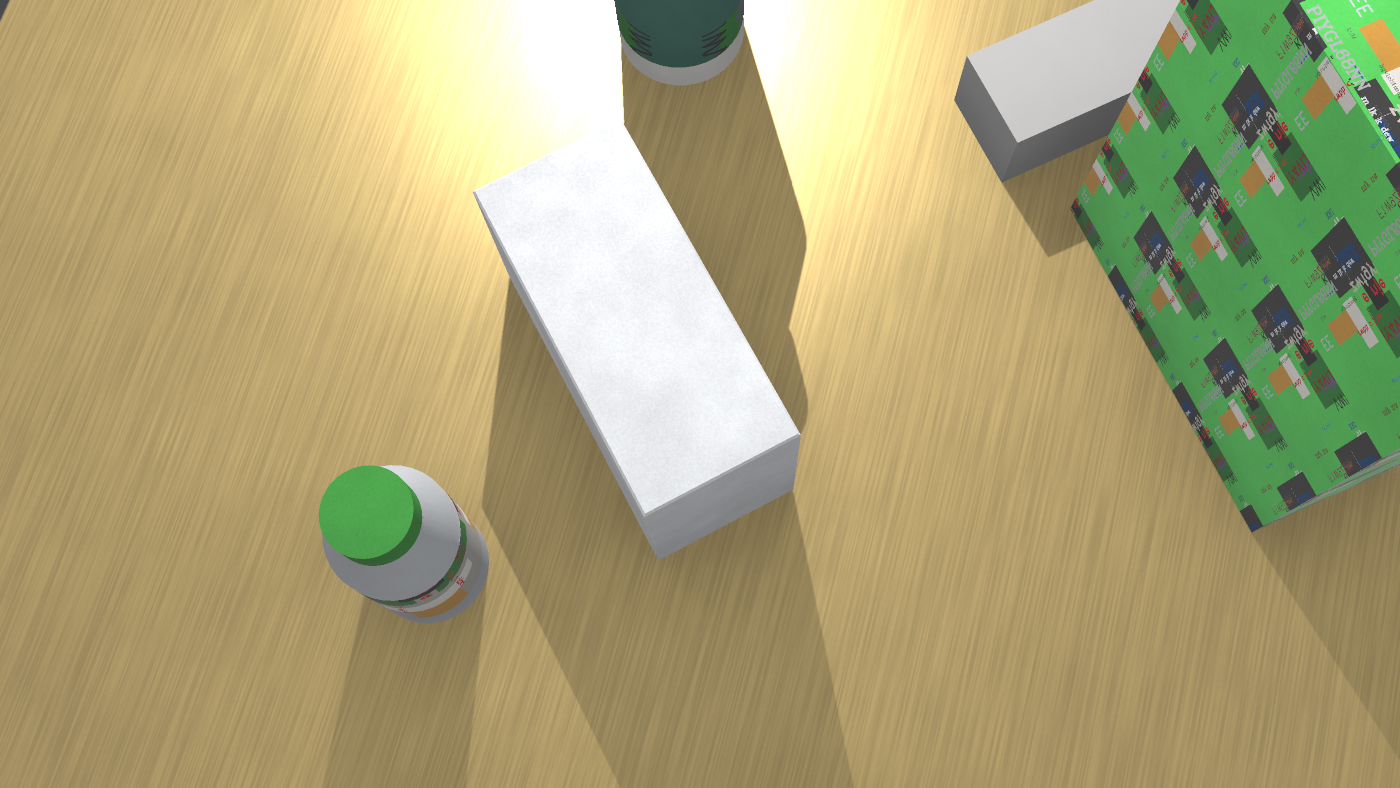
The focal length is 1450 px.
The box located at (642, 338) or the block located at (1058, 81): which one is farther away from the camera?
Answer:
The block
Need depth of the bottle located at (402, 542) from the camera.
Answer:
45.6 centimeters
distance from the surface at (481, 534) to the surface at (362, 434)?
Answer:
6.3 centimeters
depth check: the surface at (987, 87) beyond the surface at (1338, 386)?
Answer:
Yes
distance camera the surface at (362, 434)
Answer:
56.5 centimeters
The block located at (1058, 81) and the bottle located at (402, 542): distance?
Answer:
30.3 centimeters
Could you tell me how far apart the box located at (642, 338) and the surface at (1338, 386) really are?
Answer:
21.8 centimeters
